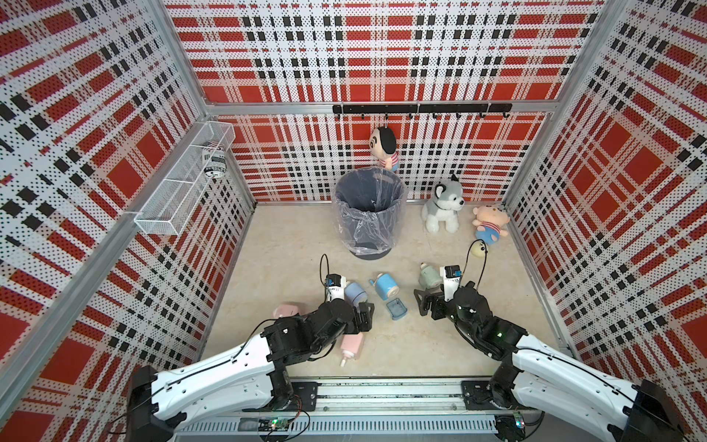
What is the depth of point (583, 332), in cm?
85.2
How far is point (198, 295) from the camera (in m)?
0.90
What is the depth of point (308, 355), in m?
0.53
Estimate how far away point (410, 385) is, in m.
0.78
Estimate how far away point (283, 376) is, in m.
0.67
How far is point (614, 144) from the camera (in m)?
0.70
